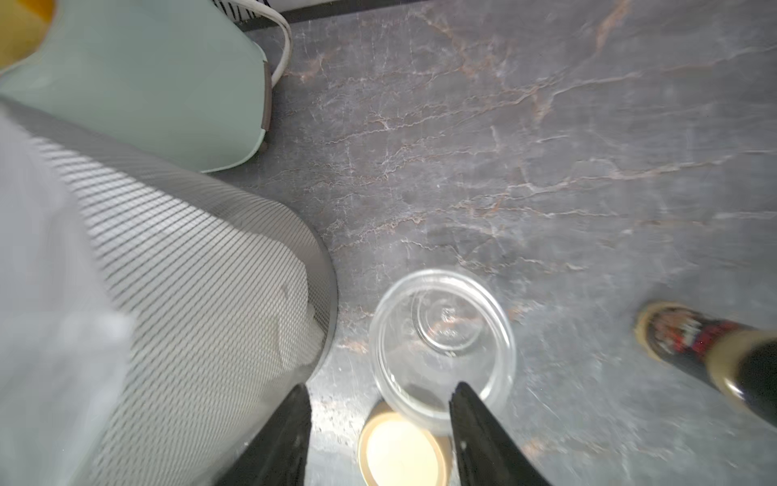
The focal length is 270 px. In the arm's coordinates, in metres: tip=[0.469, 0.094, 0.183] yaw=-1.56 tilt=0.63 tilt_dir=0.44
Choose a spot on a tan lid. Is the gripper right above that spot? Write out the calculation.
Tan lid: pixel (403, 456)
Where the gripper would land: (434, 320)
Offset right in the image ≈ -0.027 m
Offset up in the image ≈ -0.108 m
Image right, in the arm's axes = (cos(yaw), sin(yaw)) = (cos(-1.56), sin(-1.56)) = (0.011, -1.000)
Image up, in the arm's axes = (-sin(yaw), cos(yaw)) = (1.000, 0.011)
Move = offset right × image right + offset up × image up = -0.027 × (0.011, -1.000) + (-0.108) × (1.000, 0.011) = (-0.108, 0.026) m
Goal = tip + move = (0.469, 0.094) + (-0.108, 0.026) = (0.361, 0.120) m
Distance to move = √((-0.108)² + 0.026²) = 0.111 m
Lined up (within 0.02 m)? 0.111 ≥ 0.02, so no
